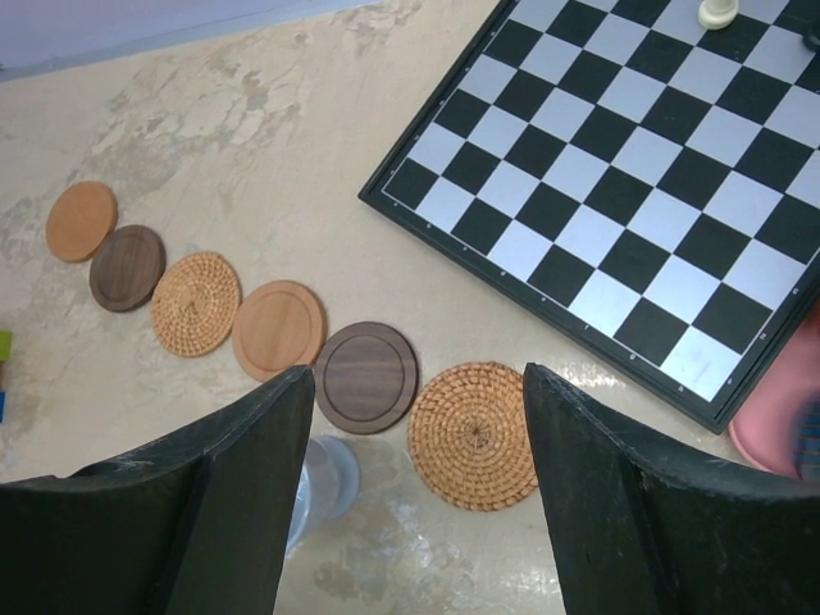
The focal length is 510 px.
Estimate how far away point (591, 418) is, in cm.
9.8
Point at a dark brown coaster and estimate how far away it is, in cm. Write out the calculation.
Position in the image: (365, 370)
Edge pixels: (362, 323), (372, 433)
Span in the image = √((372 - 362)² + (433 - 323)²) = 110 px
Real span ≈ 8.8 cm
Depth = focal length · real span / span in the image = 510 · 8.8 / 110 = 40.8 cm
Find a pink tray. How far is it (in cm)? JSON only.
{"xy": [761, 426], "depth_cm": 32.0}
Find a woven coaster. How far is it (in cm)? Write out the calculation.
Position in the image: (468, 442)
Edge pixels: (458, 365), (479, 511)
Span in the image = √((479 - 458)² + (511 - 365)²) = 148 px
Real span ≈ 10.6 cm
Depth = focal length · real span / span in the image = 510 · 10.6 / 148 = 36.5 cm
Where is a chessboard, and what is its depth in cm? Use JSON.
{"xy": [610, 159], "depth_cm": 36.6}
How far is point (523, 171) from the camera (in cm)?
38.3
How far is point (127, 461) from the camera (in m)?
0.078
